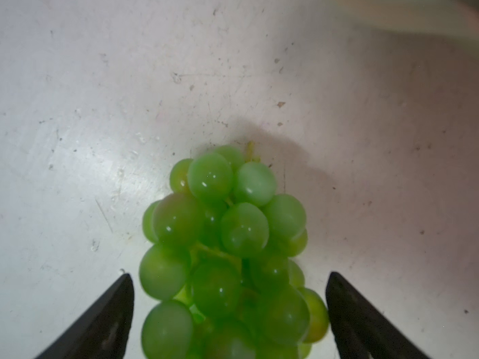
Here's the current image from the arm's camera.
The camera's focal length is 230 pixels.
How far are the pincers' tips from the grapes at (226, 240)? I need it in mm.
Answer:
Approx. 23mm
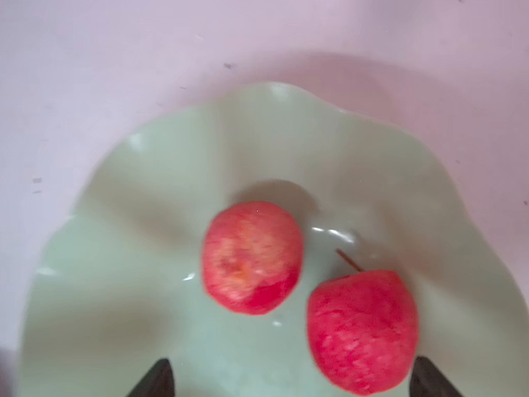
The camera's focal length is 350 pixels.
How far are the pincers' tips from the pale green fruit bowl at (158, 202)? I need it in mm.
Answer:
Approx. 128mm
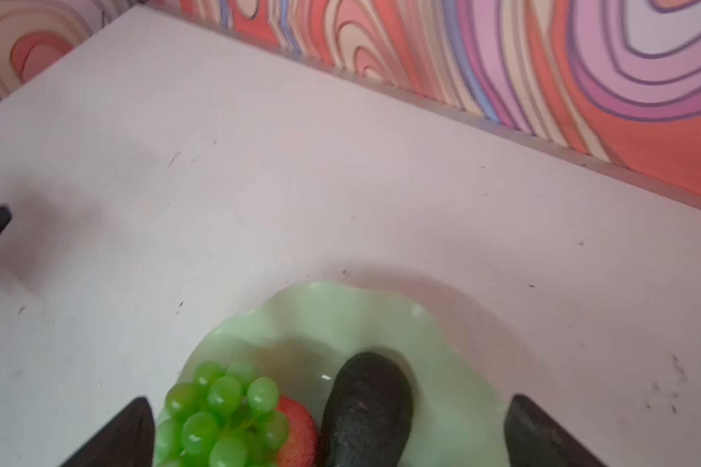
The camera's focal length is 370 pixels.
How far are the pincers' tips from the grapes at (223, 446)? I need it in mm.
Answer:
Approx. 126mm
